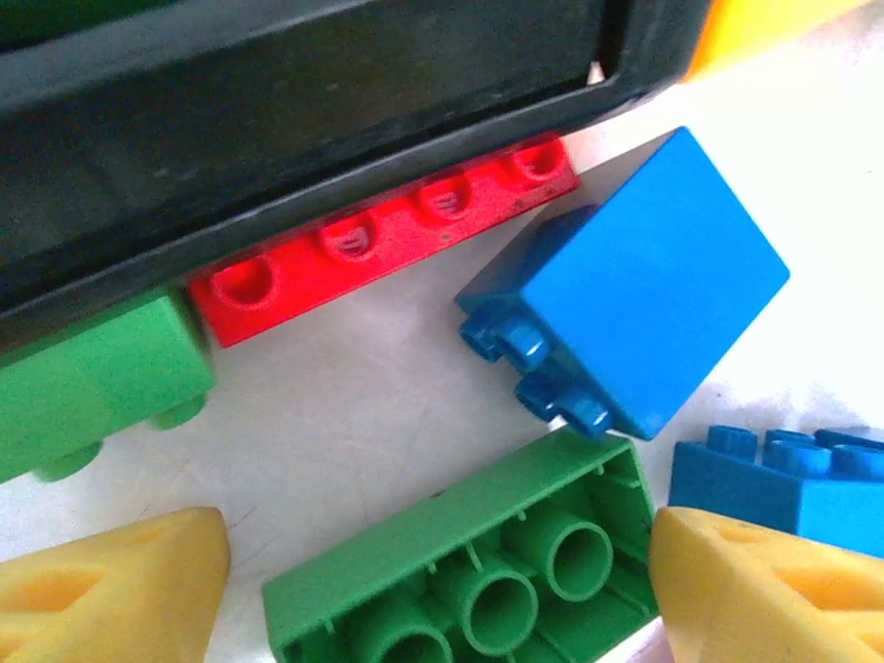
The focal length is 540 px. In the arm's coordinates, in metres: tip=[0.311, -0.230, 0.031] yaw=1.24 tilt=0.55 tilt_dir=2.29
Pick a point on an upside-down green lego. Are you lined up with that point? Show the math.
Upside-down green lego: at (470, 580)
Spot straight below the gripper: (438, 538)
Offset right in the picture ~ 0.003 m
Offset up in the picture ~ -0.004 m
Picture right, in the arm's axes = (cos(yaw), sin(yaw)) = (cos(1.24), sin(1.24)) = (0.325, 0.946)
Picture up, in the arm's axes = (-sin(yaw), cos(yaw)) = (-0.946, 0.325)
Move = offset right * picture right + offset up * picture up = 0.003 * (0.325, 0.946) + (-0.004) * (-0.946, 0.325) = (0.005, 0.002) m
Target = tip + move = (0.311, -0.230) + (0.005, 0.002) = (0.316, -0.228) m
Distance to move = sqrt(0.005**2 + 0.002**2) = 0.005 m
Lined up (within 0.02 m)? 0.005 < 0.02, so yes
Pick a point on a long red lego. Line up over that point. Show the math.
Long red lego: at (387, 242)
Spot straight below the gripper: (438, 538)
Offset right in the picture ~ -0.011 m
Offset up in the picture ~ 0.049 m
Picture right, in the arm's axes = (cos(yaw), sin(yaw)) = (cos(1.24), sin(1.24)) = (0.325, 0.946)
Picture up, in the arm's axes = (-sin(yaw), cos(yaw)) = (-0.946, 0.325)
Move = offset right * picture right + offset up * picture up = -0.011 * (0.325, 0.946) + 0.049 * (-0.946, 0.325) = (-0.050, 0.006) m
Target = tip + move = (0.311, -0.230) + (-0.050, 0.006) = (0.261, -0.224) m
Distance to move = sqrt((-0.050)**2 + 0.006**2) = 0.050 m
Lined up to begin with (within 0.02 m)? 0.050 >= 0.02, so no
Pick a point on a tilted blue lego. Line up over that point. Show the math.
Tilted blue lego: at (636, 297)
Spot straight below the gripper: (438, 538)
Offset right in the picture ~ 0.024 m
Offset up in the picture ~ 0.040 m
Picture right, in the arm's axes = (cos(yaw), sin(yaw)) = (cos(1.24), sin(1.24)) = (0.325, 0.946)
Picture up, in the arm's axes = (-sin(yaw), cos(yaw)) = (-0.946, 0.325)
Move = offset right * picture right + offset up * picture up = 0.024 * (0.325, 0.946) + 0.040 * (-0.946, 0.325) = (-0.030, 0.036) m
Target = tip + move = (0.311, -0.230) + (-0.030, 0.036) = (0.281, -0.194) m
Distance to move = sqrt((-0.030)**2 + 0.036**2) = 0.047 m
Lined up to begin with (within 0.02 m)? 0.047 >= 0.02, so no
